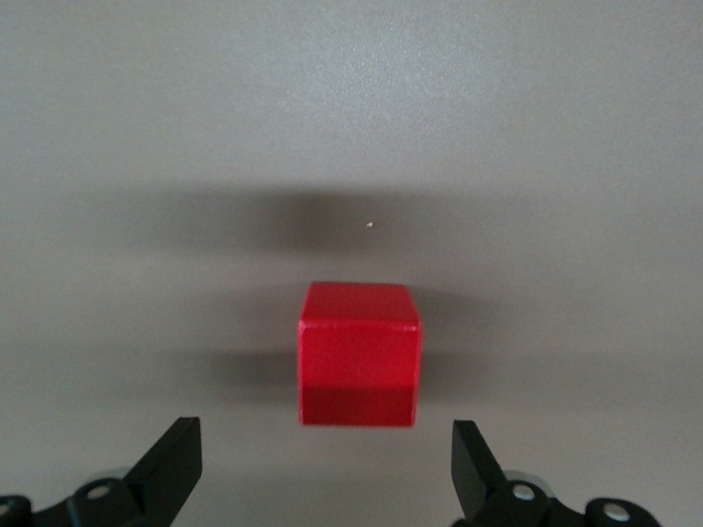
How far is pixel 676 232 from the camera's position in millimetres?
208

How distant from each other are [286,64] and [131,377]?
0.173 metres

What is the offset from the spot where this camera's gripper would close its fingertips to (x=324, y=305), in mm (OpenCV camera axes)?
(-3, -46, 18)

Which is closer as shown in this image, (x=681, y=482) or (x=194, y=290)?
(x=194, y=290)

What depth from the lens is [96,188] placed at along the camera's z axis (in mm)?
194

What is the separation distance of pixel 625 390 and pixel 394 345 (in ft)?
0.499

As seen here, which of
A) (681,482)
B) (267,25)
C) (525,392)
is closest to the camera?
(267,25)

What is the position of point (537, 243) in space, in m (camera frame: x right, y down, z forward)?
(0.090, -0.012, 0.208)

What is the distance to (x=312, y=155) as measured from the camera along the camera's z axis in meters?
0.193

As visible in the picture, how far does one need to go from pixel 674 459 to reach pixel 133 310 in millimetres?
313

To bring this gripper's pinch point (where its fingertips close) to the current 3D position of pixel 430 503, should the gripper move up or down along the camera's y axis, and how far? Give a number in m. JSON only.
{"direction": "down", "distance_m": 0.077}

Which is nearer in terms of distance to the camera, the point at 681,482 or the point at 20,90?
the point at 20,90

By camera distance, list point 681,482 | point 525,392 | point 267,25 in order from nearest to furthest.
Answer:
point 267,25 → point 525,392 → point 681,482

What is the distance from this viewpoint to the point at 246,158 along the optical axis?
0.192 m

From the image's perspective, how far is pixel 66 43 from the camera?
6.96 inches

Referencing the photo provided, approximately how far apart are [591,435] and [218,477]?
0.214 m

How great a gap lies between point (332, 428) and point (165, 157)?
16.2 cm

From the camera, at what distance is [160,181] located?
0.194 m

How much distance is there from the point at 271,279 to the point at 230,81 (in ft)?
0.298

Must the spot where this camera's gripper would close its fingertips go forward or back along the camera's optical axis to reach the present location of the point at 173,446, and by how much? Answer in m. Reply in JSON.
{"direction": "back", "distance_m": 0.036}

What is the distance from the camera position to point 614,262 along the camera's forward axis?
21.2 cm

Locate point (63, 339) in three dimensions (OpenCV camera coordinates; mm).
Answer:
(-148, 36, 214)

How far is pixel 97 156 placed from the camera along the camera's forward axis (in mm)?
190

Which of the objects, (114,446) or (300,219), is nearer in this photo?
(300,219)

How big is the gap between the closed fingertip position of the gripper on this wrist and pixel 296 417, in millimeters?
73

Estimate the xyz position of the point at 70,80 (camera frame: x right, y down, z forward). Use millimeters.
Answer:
(-122, -80, 181)

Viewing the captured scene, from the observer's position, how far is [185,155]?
191mm
